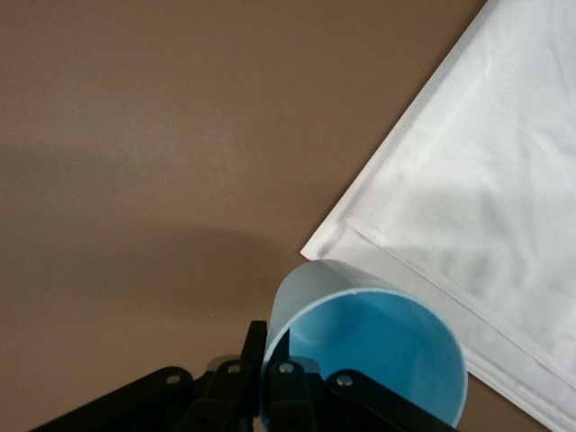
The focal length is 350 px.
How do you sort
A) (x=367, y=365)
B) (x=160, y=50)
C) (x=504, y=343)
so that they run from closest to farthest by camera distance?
1. (x=367, y=365)
2. (x=160, y=50)
3. (x=504, y=343)

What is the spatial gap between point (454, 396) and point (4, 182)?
1.101 ft

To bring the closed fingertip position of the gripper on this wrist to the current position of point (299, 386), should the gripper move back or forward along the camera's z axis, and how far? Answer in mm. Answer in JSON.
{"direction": "back", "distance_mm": 58}

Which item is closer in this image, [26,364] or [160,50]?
[160,50]

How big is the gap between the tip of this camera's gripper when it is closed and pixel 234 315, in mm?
128

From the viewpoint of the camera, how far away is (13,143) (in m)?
0.269

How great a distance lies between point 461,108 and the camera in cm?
26.5

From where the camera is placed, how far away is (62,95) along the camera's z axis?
0.265m

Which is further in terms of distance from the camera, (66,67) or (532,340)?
(532,340)

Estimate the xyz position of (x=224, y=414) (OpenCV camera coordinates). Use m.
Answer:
(-0.017, 0.049, 0.088)

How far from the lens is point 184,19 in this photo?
260mm

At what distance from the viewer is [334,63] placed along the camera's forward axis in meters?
0.264

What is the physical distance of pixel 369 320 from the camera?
19.8cm

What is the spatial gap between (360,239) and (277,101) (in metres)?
0.125

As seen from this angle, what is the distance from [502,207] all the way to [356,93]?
14.6cm

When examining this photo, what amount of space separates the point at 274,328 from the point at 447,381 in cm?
7.3

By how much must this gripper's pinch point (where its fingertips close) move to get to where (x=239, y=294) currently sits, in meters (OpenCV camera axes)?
(-0.031, -0.001, 0.120)

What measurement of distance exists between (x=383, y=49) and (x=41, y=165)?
0.280m

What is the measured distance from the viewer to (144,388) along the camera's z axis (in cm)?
10.5

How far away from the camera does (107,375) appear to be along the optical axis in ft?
0.957

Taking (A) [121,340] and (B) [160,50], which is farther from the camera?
(A) [121,340]

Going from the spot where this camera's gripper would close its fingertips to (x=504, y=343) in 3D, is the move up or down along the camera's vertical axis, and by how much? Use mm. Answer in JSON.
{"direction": "down", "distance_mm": 40}

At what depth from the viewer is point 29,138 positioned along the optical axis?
269mm

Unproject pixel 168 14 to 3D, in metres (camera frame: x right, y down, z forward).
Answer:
(-0.092, -0.154, 0.259)

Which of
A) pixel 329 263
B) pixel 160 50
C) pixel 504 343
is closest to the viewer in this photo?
pixel 329 263

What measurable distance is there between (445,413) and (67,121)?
0.308 m

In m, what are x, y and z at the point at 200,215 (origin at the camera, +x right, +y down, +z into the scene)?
(-0.072, -0.003, 0.277)
